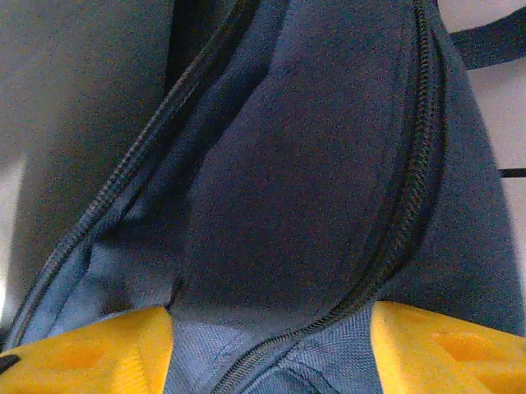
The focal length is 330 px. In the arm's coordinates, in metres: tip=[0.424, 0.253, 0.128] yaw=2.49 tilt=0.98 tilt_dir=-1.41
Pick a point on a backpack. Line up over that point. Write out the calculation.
Backpack: at (304, 189)
Going straight down, the gripper lands at: (269, 320)
Gap right in the image ≈ 0.016 m
Gap up in the image ≈ 0.036 m
Image right, in the arm's axes = (cos(yaw), sin(yaw)) = (cos(2.49), sin(2.49)) = (-0.795, 0.606)
Image up, in the arm's axes = (-sin(yaw), cos(yaw)) = (-0.606, -0.795)
Move = gap right × image right + gap up × image up = 0.016 × (-0.795, 0.606) + 0.036 × (-0.606, -0.795) = (-0.035, -0.019) m
Goal = tip + move = (0.424, 0.253) + (-0.035, -0.019) = (0.389, 0.234) m
Length of the move = √((-0.035)² + (-0.019)²) = 0.040 m
Lined up before moving (within 0.02 m)? 0.040 ≥ 0.02, so no
